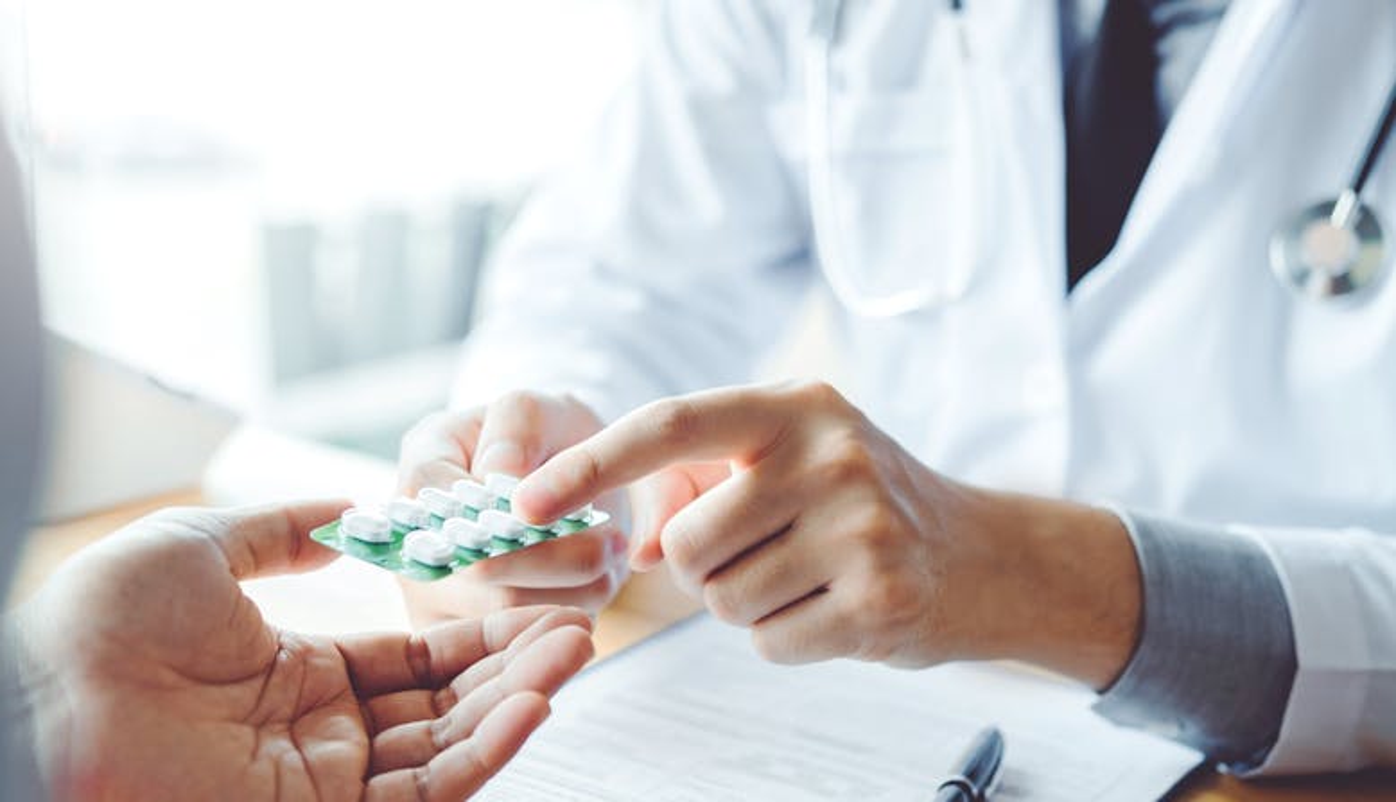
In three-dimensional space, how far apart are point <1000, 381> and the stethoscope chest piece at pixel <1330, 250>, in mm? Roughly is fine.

149

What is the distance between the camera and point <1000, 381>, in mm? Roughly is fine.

906

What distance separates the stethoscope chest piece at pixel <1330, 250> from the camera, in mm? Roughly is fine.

828

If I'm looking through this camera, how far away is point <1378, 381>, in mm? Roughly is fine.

826

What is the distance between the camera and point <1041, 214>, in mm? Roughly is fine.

892

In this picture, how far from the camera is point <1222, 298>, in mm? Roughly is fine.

856

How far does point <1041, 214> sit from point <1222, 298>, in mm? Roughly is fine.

84

